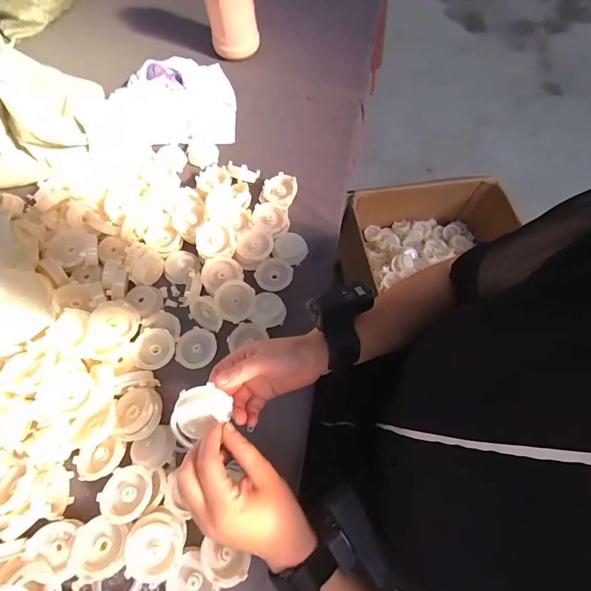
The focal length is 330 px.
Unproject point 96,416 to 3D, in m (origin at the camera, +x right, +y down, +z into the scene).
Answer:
(-0.231, 0.141, 0.384)

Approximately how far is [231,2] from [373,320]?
648 mm

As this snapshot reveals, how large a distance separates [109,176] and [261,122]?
0.280 metres

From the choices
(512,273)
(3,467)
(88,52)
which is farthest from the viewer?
(88,52)

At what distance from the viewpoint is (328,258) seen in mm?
517

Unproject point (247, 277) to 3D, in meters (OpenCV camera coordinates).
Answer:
(-0.072, -0.027, 0.498)

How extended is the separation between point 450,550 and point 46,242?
65.6 cm

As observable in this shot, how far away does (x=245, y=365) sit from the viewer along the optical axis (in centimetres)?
31.1

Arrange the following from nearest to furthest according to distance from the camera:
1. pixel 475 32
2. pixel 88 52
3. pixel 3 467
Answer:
pixel 3 467 → pixel 88 52 → pixel 475 32

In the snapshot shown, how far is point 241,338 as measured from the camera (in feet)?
1.493

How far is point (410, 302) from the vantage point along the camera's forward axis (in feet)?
1.188

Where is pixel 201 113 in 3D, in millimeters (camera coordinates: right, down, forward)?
(-173, -337, 613)

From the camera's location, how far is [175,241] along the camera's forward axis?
506 mm

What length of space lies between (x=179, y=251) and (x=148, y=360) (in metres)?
0.167

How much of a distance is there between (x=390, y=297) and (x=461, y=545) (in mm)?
297

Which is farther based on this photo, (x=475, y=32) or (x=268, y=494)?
(x=475, y=32)

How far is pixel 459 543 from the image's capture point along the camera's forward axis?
0.382 metres

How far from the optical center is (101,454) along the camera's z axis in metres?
0.389

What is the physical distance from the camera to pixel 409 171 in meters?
1.455

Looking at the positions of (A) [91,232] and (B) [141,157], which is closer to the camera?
(A) [91,232]

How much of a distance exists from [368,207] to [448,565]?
862 millimetres

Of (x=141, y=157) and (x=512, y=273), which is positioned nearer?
(x=512, y=273)

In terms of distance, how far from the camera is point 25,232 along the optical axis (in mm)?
442
